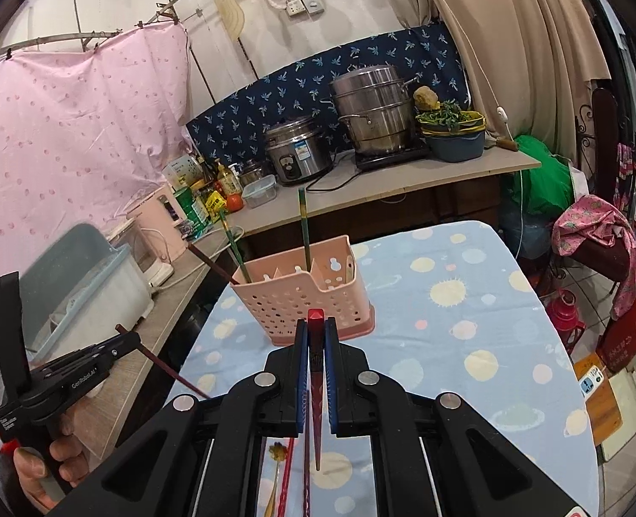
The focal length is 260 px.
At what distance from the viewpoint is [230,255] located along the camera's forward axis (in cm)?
90.3

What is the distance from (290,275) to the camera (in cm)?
34.0

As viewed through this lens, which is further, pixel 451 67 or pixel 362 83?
pixel 451 67

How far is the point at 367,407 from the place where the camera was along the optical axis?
68 mm

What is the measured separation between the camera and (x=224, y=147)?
4.249 feet

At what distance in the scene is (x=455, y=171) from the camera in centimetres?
69.9

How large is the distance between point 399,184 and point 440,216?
0.253 m

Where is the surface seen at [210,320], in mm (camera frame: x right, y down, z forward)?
(-260, 148, 587)

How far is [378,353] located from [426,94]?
958 millimetres

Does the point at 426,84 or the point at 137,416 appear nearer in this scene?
the point at 137,416

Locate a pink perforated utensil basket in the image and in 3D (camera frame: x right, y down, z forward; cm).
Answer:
(302, 292), at (-2.0, 4.6, 35.6)

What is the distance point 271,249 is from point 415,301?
725 mm

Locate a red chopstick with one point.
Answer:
[316,385]

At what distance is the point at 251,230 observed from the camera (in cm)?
85.5

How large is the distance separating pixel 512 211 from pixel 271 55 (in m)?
1.347

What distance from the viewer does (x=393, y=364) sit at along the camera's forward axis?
331 millimetres

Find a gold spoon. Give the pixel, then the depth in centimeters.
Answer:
[275,483], 23.8 centimeters

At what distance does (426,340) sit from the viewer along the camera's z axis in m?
0.339

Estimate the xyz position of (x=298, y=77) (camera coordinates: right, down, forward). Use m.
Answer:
(-0.092, -0.852, 1.025)

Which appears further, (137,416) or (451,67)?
(451,67)
